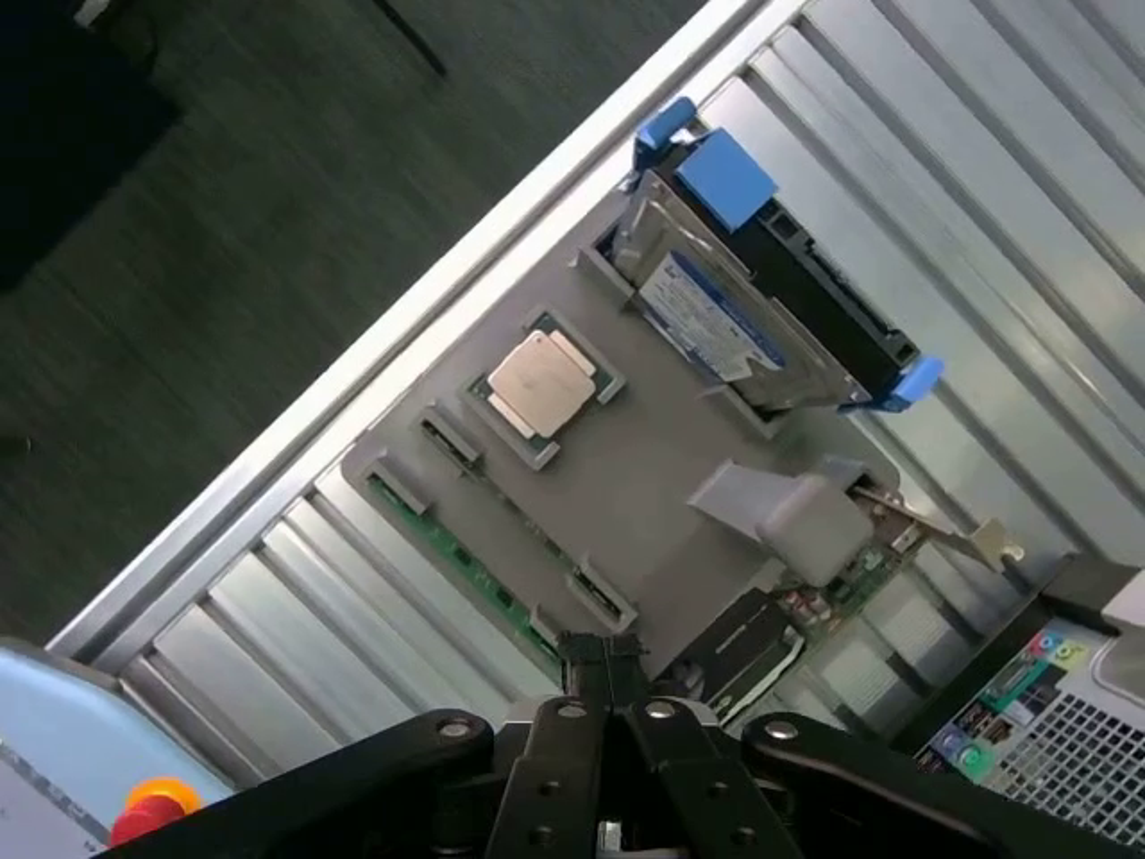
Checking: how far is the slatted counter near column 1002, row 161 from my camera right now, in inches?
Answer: 14.9 inches
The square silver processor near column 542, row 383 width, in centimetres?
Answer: 5.0 centimetres
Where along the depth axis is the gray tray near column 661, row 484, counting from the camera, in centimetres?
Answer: 36.6 centimetres
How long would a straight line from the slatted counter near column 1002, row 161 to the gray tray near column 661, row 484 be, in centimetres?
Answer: 25.6 centimetres
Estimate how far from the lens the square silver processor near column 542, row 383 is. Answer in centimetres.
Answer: 34.9 centimetres
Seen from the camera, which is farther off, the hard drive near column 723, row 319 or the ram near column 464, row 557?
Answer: the ram
